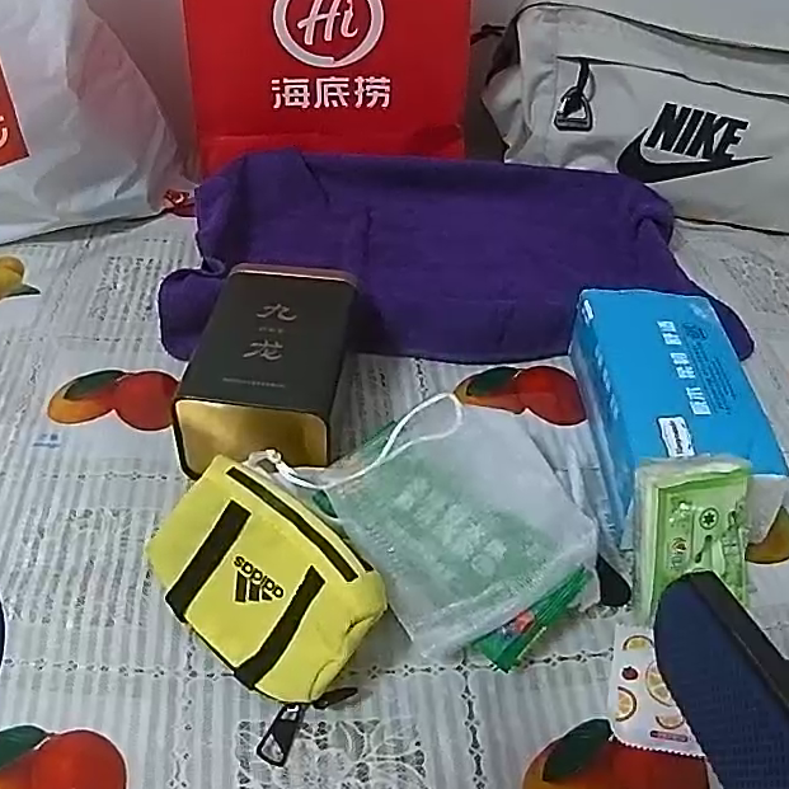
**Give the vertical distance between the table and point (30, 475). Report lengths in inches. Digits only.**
0.0

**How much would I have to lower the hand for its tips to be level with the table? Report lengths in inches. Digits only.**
8.0

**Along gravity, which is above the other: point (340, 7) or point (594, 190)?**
point (340, 7)

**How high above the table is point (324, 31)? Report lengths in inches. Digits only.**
5.7

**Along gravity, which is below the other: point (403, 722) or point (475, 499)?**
point (403, 722)

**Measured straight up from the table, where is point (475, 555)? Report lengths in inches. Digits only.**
1.7

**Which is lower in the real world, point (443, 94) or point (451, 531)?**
point (451, 531)

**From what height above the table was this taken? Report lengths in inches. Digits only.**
12.3

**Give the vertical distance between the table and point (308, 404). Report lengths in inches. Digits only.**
2.3

